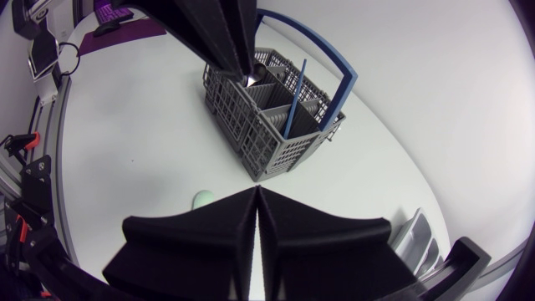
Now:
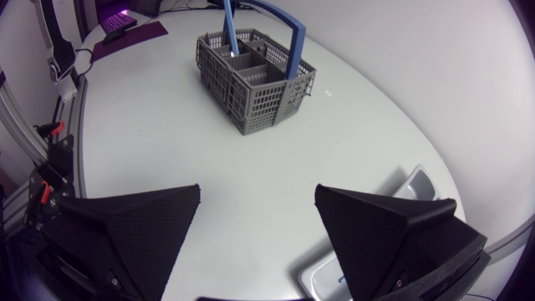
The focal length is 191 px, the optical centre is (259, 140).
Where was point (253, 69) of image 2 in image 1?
[279, 109]
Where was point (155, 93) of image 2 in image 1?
[149, 111]
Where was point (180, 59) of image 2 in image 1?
[180, 69]
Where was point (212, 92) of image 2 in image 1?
[219, 121]
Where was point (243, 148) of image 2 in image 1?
hidden
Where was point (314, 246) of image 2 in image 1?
hidden
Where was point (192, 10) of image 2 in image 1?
hidden
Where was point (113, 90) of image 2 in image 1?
[99, 98]
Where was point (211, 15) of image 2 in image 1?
hidden
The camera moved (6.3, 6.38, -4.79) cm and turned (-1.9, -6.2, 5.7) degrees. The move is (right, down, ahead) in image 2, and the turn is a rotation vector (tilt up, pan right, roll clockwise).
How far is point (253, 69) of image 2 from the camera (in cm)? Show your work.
Same point in image 1: (279, 109)
Lens distortion: small
Corrected for the turn = (279, 109) rotated by (1.9, 6.2, -5.7) degrees = (297, 99)
Parallax in x = 297 − 253 = 44 px
Pixels from centre = 297 − 259 = 38 px
Depth = (focal length × move right − pixels from centre × move ahead) ÷ parallax = (191 × 6.3 − 38 × (-4.79)) ÷ 44 = (1203.3 − (-182.02)) ÷ 44 = 1385.32 ÷ 44 = 31.5 cm
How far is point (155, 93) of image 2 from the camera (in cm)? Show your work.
Same point in image 1: (149, 111)
Lens distortion: too large to triangulate
Estimated depth ≈ 39.6 cm
